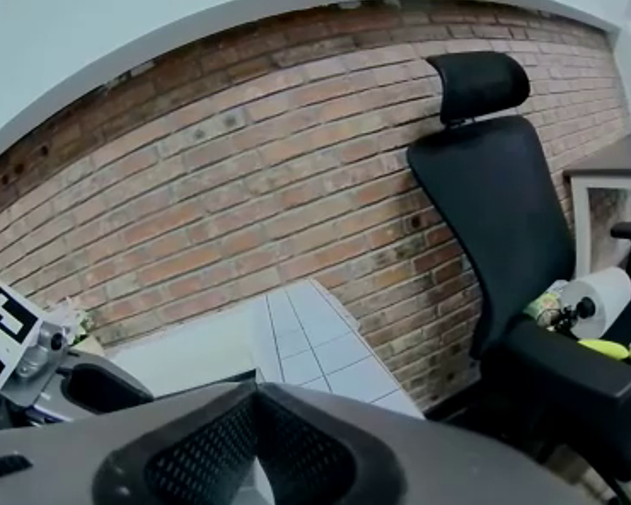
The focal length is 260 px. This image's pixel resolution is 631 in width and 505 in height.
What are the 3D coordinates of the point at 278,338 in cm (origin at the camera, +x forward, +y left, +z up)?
(42.9, 6.0, -14.9)

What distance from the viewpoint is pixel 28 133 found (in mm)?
431

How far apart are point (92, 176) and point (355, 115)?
2.395 feet

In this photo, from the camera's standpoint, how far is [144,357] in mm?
316

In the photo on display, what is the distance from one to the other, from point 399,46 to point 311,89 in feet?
1.054

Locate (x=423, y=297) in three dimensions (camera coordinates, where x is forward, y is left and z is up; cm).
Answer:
(78.1, -33.2, -13.4)

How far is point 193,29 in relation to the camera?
45.1 centimetres

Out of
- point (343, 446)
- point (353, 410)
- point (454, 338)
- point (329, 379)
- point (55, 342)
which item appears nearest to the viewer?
point (343, 446)

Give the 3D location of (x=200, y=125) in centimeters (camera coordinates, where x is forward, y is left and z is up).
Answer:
(56.9, 27.7, 32.7)

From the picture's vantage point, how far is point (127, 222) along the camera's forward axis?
55.9cm

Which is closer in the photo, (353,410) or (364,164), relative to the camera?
(353,410)

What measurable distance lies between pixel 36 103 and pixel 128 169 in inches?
11.96

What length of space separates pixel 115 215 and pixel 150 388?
526 millimetres

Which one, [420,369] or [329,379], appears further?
[420,369]

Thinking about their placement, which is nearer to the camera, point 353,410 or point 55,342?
point 353,410

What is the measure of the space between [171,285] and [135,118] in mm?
465

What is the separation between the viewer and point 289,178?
64.1cm

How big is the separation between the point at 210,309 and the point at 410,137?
2.394 feet

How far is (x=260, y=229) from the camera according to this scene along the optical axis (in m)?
0.644

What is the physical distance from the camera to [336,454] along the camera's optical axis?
2.30 inches

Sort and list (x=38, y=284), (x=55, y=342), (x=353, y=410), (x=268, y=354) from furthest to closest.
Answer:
(x=38, y=284), (x=268, y=354), (x=55, y=342), (x=353, y=410)

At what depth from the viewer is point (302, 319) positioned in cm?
47.3

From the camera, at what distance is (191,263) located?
61.6 centimetres
